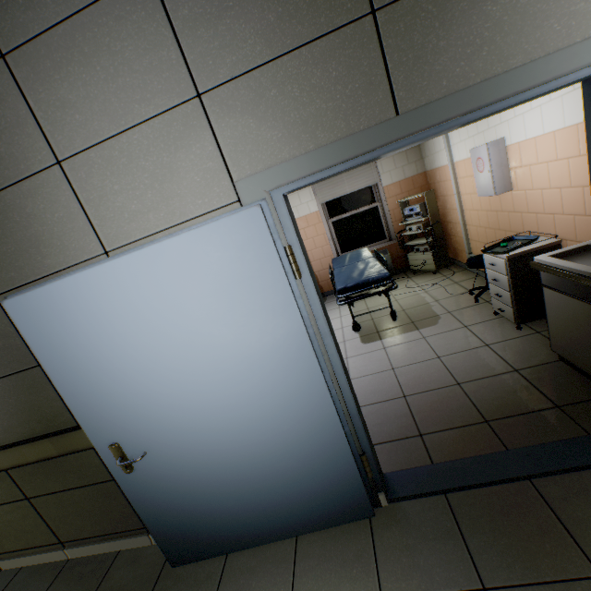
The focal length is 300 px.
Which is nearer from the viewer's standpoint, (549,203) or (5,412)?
(5,412)

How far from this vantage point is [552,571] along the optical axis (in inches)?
55.3

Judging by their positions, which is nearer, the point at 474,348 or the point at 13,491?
the point at 13,491

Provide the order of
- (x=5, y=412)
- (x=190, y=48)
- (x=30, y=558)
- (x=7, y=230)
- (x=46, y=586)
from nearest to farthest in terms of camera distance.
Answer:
(x=190, y=48) < (x=7, y=230) < (x=5, y=412) < (x=46, y=586) < (x=30, y=558)

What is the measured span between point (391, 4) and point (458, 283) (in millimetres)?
4447

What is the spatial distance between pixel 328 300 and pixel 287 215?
503cm

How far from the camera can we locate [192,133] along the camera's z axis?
141cm

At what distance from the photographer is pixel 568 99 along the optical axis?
2361 millimetres

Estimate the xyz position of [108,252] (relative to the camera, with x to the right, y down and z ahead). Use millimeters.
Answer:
(-1031, -237, 1629)

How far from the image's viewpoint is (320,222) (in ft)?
20.7

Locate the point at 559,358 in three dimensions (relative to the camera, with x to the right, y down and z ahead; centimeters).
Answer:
(232, 56, 260)

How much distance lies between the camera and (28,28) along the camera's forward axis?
4.41ft

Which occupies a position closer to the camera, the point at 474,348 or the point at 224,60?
the point at 224,60

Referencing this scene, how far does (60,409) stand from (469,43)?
3.03m

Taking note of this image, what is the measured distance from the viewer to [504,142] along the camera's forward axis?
3258mm

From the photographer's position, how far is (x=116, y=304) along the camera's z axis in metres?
1.52

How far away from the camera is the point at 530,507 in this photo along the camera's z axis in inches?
65.8

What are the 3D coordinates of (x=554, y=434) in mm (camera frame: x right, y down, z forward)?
(1760, 944, 2008)

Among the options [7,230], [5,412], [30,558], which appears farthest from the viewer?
[30,558]

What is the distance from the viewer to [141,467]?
5.91ft

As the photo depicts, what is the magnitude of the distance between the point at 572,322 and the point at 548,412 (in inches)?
27.4

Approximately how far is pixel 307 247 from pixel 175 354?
17.0 feet

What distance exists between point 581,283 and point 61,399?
3601 millimetres
